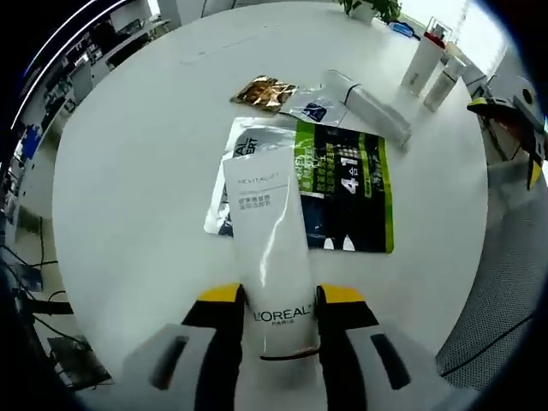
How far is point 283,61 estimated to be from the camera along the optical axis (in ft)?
0.72

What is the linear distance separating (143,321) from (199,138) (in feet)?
0.65

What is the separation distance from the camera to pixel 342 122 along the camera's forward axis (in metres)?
0.17

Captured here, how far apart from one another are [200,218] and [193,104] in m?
0.15

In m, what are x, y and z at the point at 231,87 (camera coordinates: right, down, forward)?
(-0.060, -0.153, 0.195)

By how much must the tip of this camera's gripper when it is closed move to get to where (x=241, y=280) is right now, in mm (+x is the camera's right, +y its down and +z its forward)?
(-25, 6, 2)

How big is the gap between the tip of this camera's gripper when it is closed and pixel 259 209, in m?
0.05

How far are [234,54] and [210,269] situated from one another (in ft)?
1.12

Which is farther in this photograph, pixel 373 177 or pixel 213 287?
pixel 373 177

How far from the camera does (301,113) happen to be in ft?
0.57

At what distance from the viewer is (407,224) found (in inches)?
5.44

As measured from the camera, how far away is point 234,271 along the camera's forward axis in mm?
128

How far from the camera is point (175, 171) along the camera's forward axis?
0.16m

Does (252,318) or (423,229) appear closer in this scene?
(252,318)

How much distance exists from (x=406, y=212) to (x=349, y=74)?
0.728 ft

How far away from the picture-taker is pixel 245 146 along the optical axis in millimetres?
160

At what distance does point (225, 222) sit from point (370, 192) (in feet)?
0.41

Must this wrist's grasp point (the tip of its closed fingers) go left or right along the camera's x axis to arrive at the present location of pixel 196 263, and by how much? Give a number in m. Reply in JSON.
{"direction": "left", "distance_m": 0.063}

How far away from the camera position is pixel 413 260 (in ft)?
0.42

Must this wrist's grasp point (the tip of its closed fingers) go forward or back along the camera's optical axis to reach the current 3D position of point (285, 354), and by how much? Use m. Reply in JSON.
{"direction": "back", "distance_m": 0.025}

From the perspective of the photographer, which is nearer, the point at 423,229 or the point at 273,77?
the point at 423,229

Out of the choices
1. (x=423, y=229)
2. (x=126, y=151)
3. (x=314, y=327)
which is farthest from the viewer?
(x=126, y=151)

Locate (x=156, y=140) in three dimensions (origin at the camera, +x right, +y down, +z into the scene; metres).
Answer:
(-0.145, -0.077, 0.170)

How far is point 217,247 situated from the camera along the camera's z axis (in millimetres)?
134

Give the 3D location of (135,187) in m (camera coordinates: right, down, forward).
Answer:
(-0.155, -0.020, 0.152)

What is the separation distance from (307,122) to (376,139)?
0.08 meters

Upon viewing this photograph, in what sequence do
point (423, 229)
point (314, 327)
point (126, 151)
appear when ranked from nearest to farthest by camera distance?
point (314, 327) < point (423, 229) < point (126, 151)
